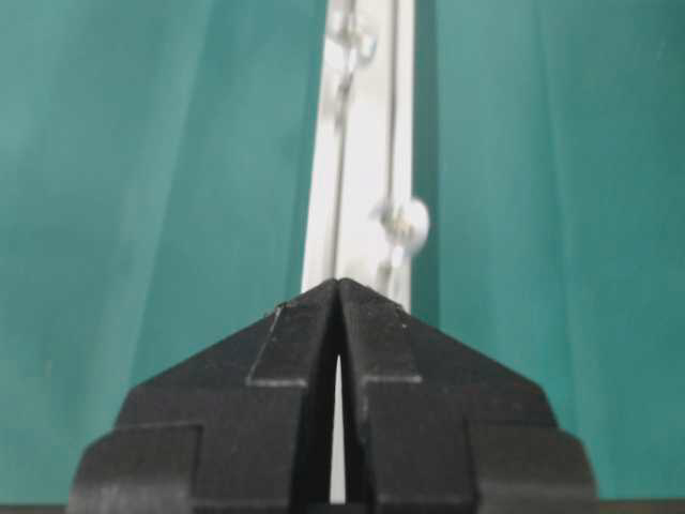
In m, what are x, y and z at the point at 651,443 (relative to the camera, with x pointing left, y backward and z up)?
(-0.176, -0.389, -0.099)

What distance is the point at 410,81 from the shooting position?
17.29 inches

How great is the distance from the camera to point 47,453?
13.93 inches

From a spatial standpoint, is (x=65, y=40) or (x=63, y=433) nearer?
(x=63, y=433)

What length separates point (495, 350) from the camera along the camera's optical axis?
0.403 metres

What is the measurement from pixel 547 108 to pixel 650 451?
0.778ft

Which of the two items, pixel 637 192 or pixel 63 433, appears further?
pixel 637 192

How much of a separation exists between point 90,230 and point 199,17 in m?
0.174

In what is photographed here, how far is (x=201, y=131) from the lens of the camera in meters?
0.447

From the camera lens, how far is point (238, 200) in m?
0.431

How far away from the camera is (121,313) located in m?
0.390

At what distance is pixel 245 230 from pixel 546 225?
0.625ft

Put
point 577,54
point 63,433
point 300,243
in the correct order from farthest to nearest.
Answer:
point 577,54, point 300,243, point 63,433

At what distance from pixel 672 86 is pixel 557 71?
0.088 metres

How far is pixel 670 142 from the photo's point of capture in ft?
1.592

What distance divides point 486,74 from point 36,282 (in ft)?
1.074

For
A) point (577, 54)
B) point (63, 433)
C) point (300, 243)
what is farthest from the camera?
point (577, 54)

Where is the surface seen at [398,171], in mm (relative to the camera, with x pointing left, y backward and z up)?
(-36, -416, 57)

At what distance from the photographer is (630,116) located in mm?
491

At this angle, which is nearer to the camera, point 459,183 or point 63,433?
point 63,433

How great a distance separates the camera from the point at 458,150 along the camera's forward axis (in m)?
0.462

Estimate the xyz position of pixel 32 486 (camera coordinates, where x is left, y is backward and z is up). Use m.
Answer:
(0.153, -0.347, -0.110)

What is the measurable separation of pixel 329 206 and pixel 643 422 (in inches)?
8.57
